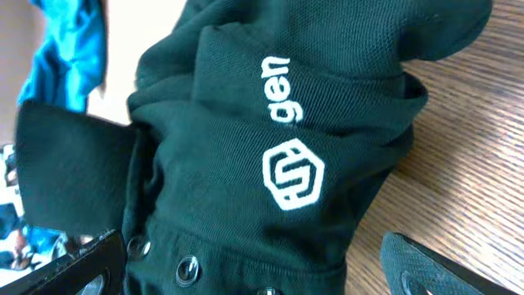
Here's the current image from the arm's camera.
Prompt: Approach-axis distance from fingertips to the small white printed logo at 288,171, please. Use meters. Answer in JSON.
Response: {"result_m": 0.007}

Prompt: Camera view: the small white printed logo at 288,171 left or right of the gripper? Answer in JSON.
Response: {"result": "right"}

